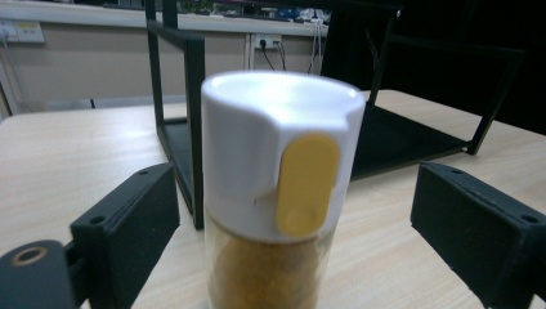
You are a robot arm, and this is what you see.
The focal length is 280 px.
| point (173, 75) range from camera | 57.8 in |
| camera range to point (161, 234) | 3.3 in |
| viewer distance to point (278, 39) | 65.2 in |
